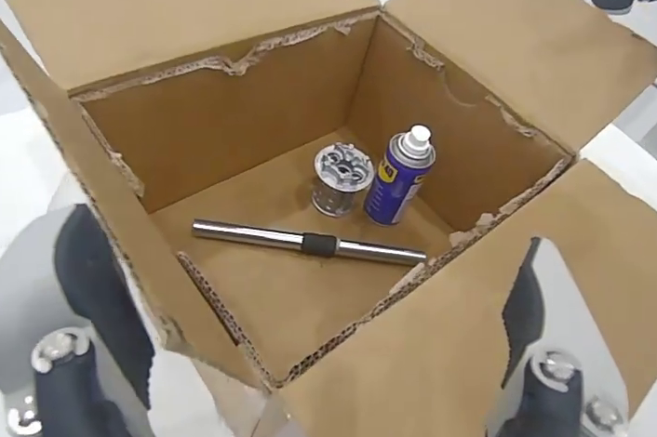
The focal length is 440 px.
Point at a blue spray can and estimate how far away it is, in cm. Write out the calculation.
Position in the image: (408, 158)
Opposite edges: (379, 163), (421, 184)
Apparent span = √((421 − 379)² + (184 − 163)²) = 47 px
Real span ≈ 4.3 cm
Distance = focal length × real span / apparent span = 440 × 4.3 / 47 = 40.3 cm
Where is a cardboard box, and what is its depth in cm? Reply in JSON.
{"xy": [198, 76], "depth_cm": 35.3}
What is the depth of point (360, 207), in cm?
47.3
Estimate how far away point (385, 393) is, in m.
0.207
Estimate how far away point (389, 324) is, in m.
0.229
